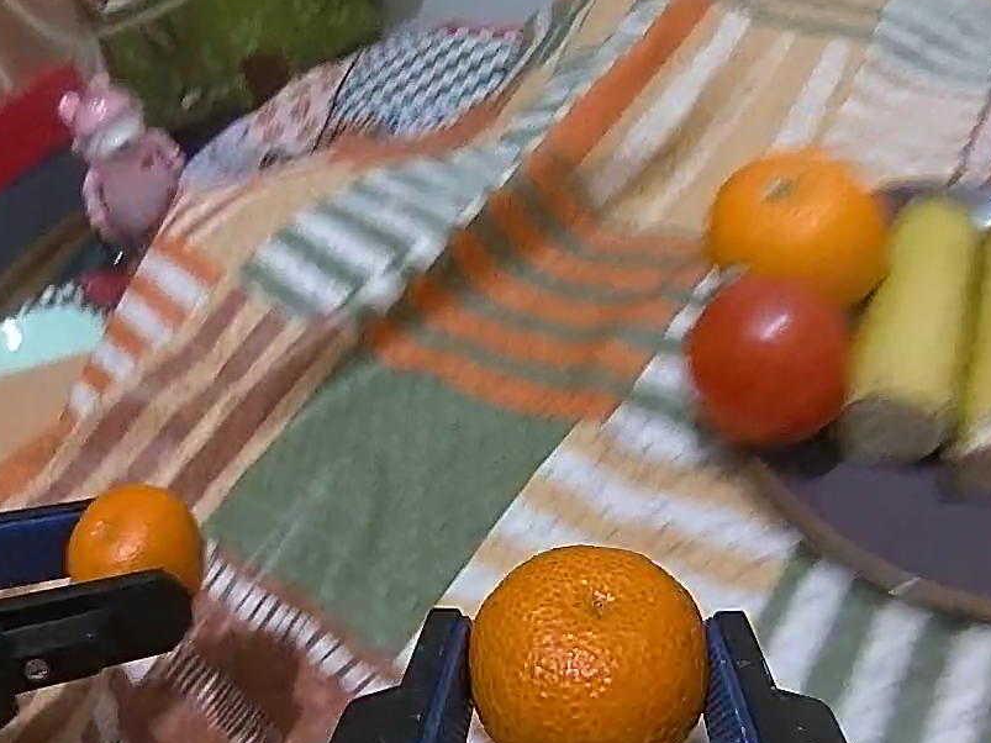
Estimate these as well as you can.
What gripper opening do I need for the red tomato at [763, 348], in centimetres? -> about 4.5 centimeters
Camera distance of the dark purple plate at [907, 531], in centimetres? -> about 20.4 centimeters
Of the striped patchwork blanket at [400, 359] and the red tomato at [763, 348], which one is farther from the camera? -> the striped patchwork blanket
